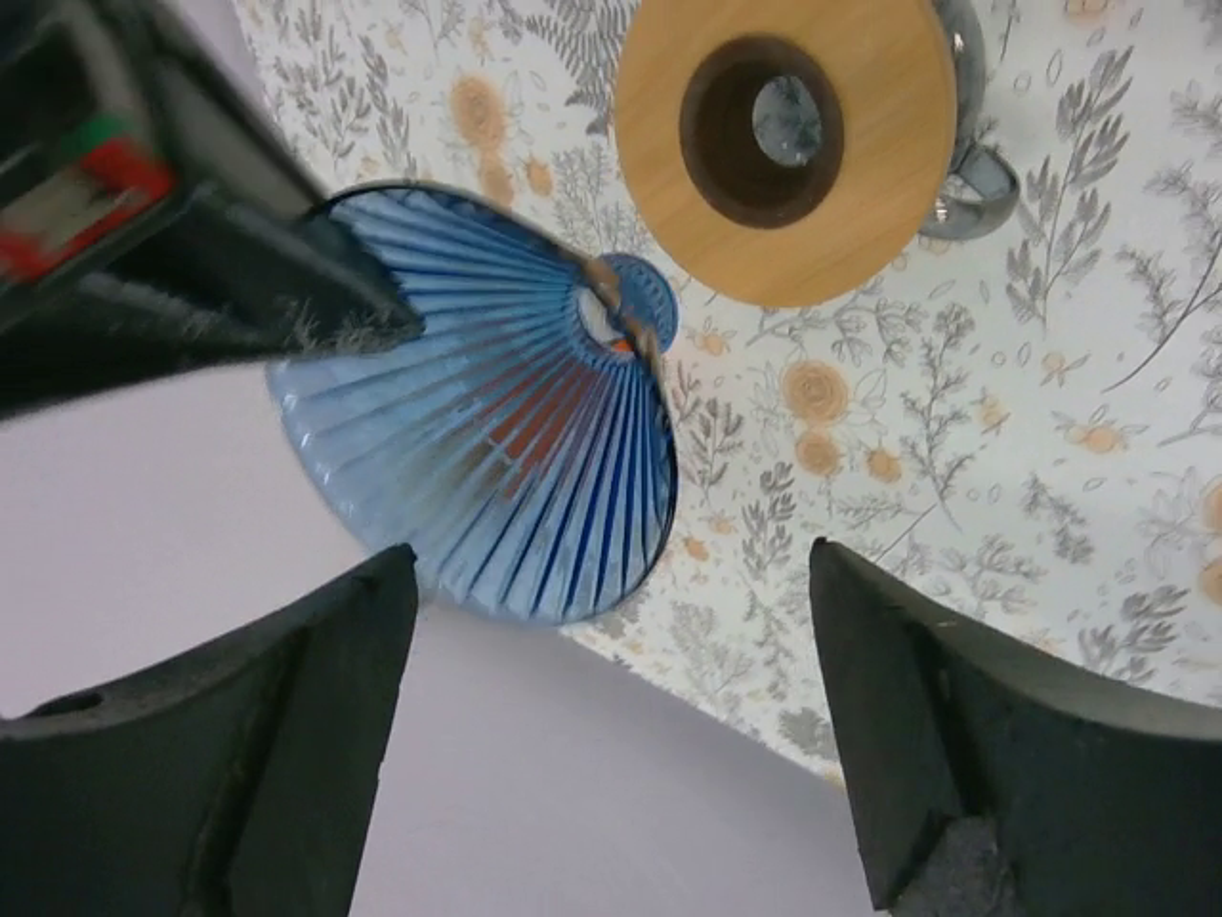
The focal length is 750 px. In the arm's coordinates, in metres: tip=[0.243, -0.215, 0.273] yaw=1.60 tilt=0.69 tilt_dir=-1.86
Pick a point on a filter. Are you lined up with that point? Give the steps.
Filter: pixel (503, 444)
Going straight down, the gripper lands at: (998, 204)
Error right in the image ≈ -0.042 m
Error up in the image ≈ 0.002 m
Image right, in the arm's axes = (cos(yaw), sin(yaw)) = (cos(1.60), sin(1.60)) = (-0.029, 1.000)
Image up, in the arm's axes = (-sin(yaw), cos(yaw)) = (-1.000, -0.029)
Move = error right × image right + error up × image up = -0.042 × (-0.029, 1.000) + 0.002 × (-1.000, -0.029) = (-0.001, -0.042) m
New position = tip + move = (0.243, -0.215) + (-0.001, -0.042) = (0.242, -0.257) m
Distance to move = √((-0.001)² + (-0.042)²) = 0.042 m
Lined up (within 0.02 m)? 0.042 ≥ 0.02, so no
